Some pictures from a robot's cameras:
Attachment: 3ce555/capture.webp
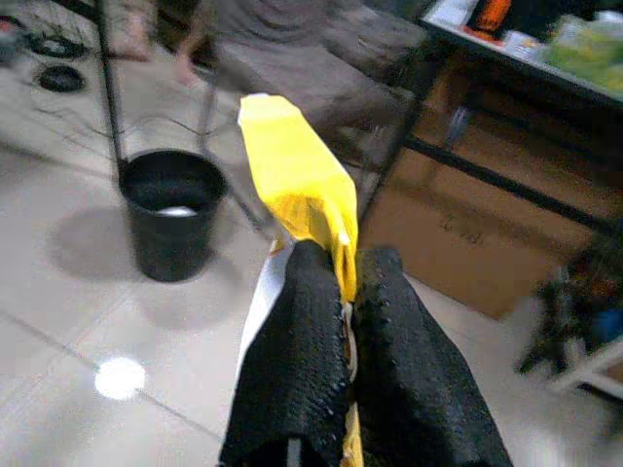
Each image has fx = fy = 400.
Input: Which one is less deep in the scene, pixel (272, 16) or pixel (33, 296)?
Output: Pixel (33, 296)
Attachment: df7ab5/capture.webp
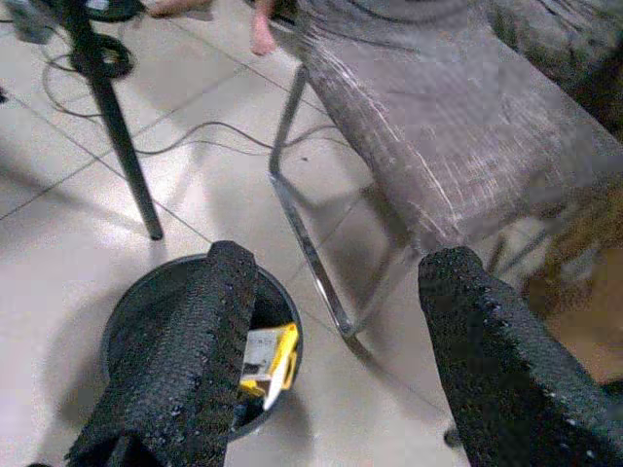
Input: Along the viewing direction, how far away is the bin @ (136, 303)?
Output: Approximately 0.520 m
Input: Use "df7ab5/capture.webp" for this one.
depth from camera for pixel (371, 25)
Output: Approximately 0.607 m
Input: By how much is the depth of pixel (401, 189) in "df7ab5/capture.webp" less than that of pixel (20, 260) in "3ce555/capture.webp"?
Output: 0.459 m
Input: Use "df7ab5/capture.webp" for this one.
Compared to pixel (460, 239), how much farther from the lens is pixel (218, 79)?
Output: Approximately 0.650 m
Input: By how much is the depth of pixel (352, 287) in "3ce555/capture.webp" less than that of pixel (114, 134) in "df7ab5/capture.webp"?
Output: 0.476 m
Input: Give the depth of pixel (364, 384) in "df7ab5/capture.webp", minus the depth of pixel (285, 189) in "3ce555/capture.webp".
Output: 0.611 m
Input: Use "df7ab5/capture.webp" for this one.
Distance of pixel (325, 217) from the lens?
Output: Approximately 0.905 m
